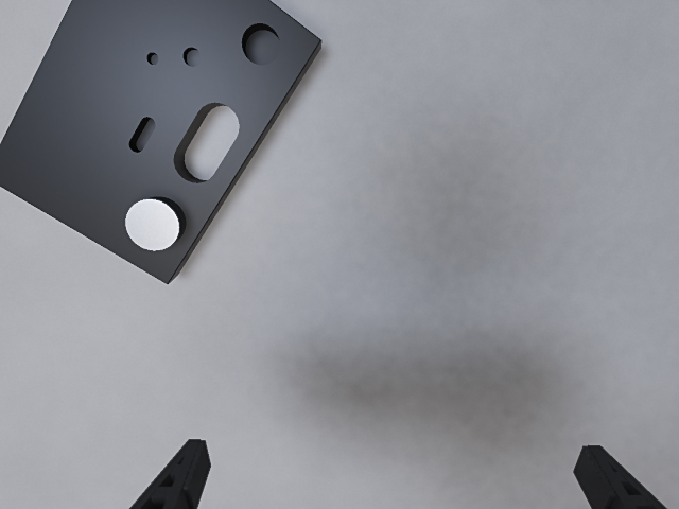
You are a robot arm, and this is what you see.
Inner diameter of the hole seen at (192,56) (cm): 0.7
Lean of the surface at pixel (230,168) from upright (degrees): 90
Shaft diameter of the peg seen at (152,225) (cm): 2.1
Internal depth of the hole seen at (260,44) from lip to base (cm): 1.0
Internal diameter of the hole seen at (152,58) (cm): 0.5
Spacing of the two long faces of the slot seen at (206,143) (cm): 1.8
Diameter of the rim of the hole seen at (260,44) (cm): 1.5
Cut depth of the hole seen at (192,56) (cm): 0.5
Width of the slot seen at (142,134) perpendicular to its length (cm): 0.6
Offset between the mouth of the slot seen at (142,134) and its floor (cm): 0.7
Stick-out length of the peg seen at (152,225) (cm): 1.0
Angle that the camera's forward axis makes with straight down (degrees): 15
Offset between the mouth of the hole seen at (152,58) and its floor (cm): 0.4
